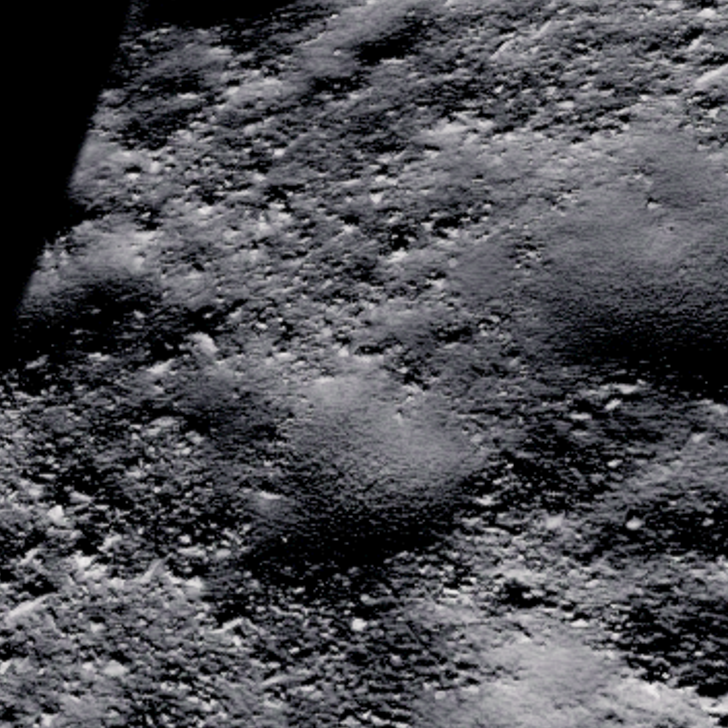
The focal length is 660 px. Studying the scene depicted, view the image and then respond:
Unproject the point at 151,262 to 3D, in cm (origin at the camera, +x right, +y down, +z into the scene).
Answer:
(-122, -55, 384)

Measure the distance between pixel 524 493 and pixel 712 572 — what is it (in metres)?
0.72

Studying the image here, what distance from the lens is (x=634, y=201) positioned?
3.32m

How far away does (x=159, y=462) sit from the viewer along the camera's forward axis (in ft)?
10.1

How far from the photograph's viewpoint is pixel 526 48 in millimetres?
4035

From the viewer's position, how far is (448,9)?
437 cm

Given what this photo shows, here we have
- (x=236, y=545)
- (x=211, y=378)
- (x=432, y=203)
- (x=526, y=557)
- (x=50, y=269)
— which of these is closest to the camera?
(x=526, y=557)

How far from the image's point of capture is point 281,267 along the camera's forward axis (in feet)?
11.8

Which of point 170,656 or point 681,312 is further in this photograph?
point 681,312

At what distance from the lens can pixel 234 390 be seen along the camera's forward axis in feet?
10.7

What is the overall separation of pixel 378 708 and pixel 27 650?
1570 millimetres

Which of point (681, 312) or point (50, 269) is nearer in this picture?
point (681, 312)

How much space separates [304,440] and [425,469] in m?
0.59

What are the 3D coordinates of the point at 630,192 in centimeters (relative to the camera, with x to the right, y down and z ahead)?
(126, -78, 336)

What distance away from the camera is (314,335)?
3329mm

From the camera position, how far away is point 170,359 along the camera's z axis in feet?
11.3

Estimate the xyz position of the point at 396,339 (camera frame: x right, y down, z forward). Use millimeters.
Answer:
(149, -97, 3211)

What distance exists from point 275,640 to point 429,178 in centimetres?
248

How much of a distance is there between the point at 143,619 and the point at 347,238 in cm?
215

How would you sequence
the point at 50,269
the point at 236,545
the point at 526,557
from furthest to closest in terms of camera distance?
the point at 50,269 → the point at 236,545 → the point at 526,557

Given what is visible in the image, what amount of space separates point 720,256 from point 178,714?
300 cm

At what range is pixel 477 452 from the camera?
2794 millimetres

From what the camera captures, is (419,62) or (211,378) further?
(419,62)
